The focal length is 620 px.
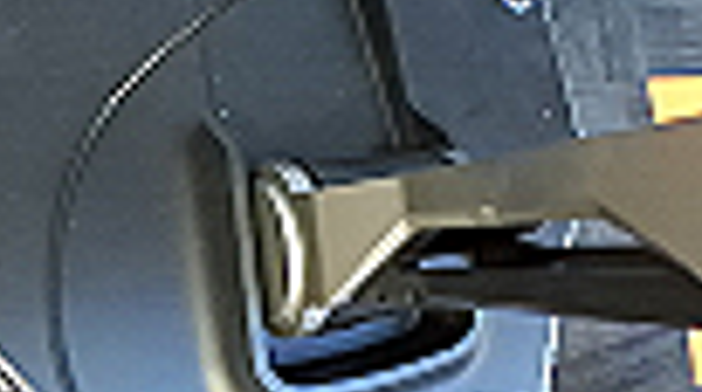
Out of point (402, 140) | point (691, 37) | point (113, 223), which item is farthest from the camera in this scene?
point (691, 37)

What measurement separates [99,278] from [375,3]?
375 mm

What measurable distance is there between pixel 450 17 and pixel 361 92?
5.36 inches

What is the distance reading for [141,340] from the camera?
0.44m

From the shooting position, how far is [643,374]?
4.032 ft

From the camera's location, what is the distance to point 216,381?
0.45m

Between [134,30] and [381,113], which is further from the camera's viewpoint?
[381,113]

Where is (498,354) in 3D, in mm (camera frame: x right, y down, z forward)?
(142, 152, 592)

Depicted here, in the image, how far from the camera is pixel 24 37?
44.0 centimetres

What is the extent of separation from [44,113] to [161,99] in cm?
8.5

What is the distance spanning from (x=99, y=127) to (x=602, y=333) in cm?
102.0

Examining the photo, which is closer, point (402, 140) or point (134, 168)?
point (134, 168)

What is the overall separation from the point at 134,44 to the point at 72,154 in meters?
0.10

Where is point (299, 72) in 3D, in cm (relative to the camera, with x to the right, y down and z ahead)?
(-5.0, -12.0, 59.9)

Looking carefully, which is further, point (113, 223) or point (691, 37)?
point (691, 37)

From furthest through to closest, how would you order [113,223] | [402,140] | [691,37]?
[691,37]
[402,140]
[113,223]

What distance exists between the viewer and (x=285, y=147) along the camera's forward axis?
566 mm

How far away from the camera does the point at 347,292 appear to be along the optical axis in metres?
0.42

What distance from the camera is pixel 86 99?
457 millimetres

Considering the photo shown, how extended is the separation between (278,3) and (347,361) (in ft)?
1.11

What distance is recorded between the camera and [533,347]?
0.61 meters

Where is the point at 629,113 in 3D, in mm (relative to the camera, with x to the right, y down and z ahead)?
(548, -162, 1221)

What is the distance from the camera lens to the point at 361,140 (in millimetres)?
607
